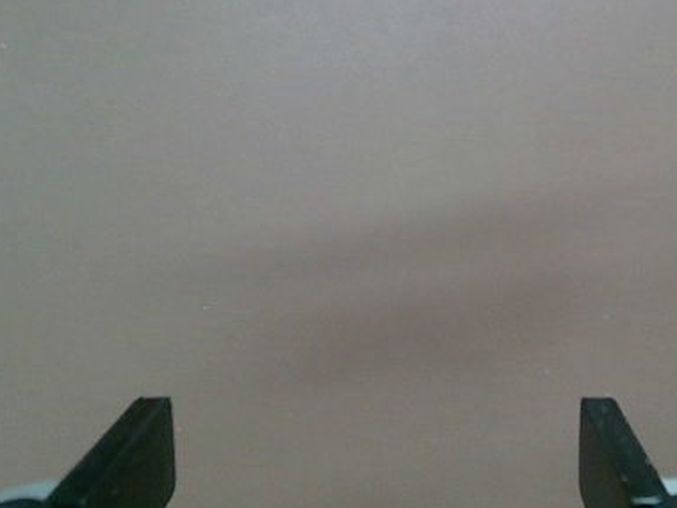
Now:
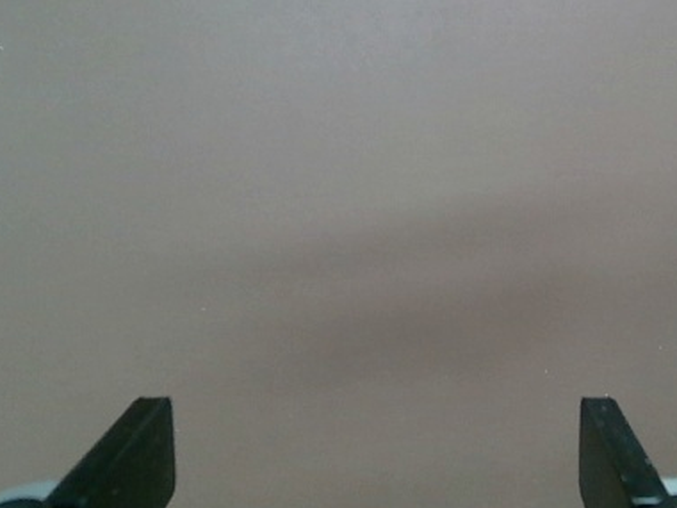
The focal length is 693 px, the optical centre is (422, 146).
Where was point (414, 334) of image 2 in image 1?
[415, 334]
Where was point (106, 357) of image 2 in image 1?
[105, 357]
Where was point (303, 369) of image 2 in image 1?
[304, 370]
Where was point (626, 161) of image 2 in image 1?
[628, 161]
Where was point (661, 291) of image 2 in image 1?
[663, 292]
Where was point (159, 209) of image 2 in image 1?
[160, 208]
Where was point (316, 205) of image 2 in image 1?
[317, 205]
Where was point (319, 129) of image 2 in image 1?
[321, 128]
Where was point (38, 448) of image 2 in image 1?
[37, 448]
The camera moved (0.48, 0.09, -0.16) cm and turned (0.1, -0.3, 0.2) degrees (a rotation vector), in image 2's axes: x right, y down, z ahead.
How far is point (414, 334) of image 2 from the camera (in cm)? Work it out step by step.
Match in image 1: (415, 334)
Lens distortion: small
Without the rotation = (415, 334) rotated by (-0.1, 0.3, -0.2) degrees = (419, 335)
Disparity in x = 419 − 414 = 5 px, too small to triangulate
Depth by eye ≈ 62.8 cm
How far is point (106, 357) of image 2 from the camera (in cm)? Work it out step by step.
Match in image 1: (105, 357)
Lens distortion: small
Without the rotation = (105, 357) rotated by (-0.1, 0.3, -0.2) degrees = (110, 359)
Disparity in x = 110 − 106 = 4 px, too small to triangulate
Depth by eye ≈ 62.6 cm
